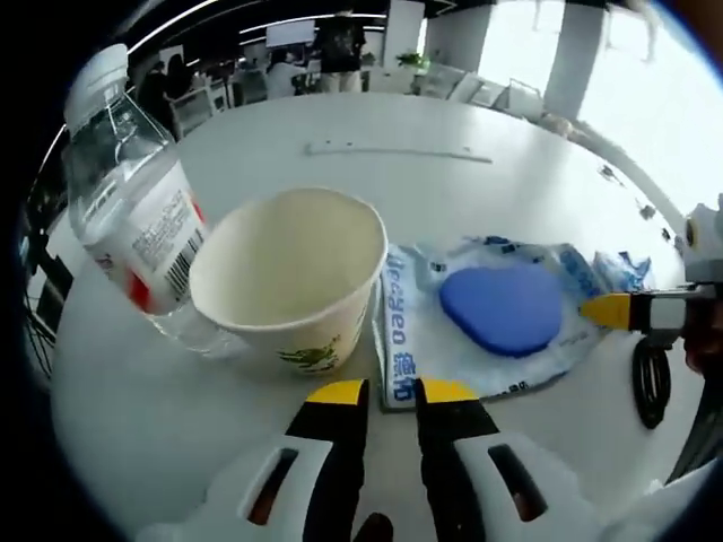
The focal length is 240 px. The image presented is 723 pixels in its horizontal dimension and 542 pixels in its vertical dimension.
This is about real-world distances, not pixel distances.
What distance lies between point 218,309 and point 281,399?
0.071 metres

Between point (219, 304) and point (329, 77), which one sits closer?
point (219, 304)

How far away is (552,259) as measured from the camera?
0.613 feet

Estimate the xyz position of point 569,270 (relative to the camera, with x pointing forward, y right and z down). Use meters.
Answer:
(0.175, 0.173, -0.008)

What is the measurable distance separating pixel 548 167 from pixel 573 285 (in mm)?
388

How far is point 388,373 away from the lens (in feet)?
0.393

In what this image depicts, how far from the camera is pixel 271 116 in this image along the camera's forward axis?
444 millimetres

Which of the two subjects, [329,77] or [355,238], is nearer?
[355,238]

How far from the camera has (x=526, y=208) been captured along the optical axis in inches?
10.27

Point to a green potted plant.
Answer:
(407, 60)

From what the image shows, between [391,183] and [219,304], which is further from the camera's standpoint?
[391,183]

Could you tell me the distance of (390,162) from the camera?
11.40 inches

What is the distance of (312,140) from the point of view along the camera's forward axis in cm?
32.9

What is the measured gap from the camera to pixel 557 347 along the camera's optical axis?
13.9cm

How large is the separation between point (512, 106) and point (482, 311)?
2.156 meters

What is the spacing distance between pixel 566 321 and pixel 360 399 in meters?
0.166

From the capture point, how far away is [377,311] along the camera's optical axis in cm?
15.1

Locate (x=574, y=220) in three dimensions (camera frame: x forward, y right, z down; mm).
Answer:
(268, 284, -87)
